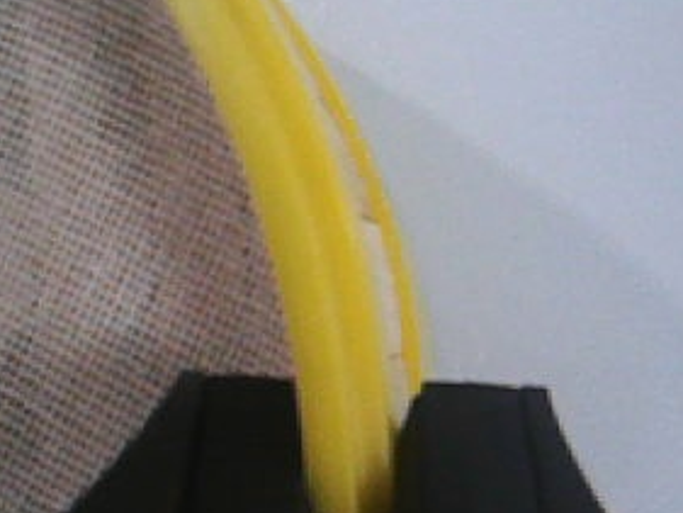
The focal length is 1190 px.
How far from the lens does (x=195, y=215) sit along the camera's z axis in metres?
0.15

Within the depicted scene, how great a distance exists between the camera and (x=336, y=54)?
25.3 centimetres

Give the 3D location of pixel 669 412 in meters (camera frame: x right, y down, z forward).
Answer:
(0.067, 0.031, 0.243)

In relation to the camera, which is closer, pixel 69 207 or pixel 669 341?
pixel 69 207

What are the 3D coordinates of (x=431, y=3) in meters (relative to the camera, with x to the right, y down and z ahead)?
(0.019, -0.054, 0.253)

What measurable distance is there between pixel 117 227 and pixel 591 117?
12.7 cm

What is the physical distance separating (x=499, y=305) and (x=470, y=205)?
0.02m

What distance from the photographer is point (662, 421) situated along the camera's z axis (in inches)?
9.56

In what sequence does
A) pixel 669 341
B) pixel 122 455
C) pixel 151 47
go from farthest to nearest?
pixel 669 341, pixel 151 47, pixel 122 455

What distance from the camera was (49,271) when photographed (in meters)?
0.16

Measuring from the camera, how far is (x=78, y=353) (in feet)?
0.52

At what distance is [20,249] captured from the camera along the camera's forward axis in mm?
159

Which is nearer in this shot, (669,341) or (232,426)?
(232,426)

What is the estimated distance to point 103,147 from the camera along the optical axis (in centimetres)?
15.5

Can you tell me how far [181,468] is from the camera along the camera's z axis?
3.60 inches

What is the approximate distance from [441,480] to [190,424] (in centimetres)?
2.1

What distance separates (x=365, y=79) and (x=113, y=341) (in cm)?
11.4

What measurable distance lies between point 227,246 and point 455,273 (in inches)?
4.13

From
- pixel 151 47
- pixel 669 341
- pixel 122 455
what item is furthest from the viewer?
pixel 669 341

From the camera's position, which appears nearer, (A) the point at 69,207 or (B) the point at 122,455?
(B) the point at 122,455

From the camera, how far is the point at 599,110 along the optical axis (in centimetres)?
24.8

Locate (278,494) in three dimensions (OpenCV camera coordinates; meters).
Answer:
(-0.005, 0.018, 0.092)

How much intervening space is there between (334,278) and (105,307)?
62mm
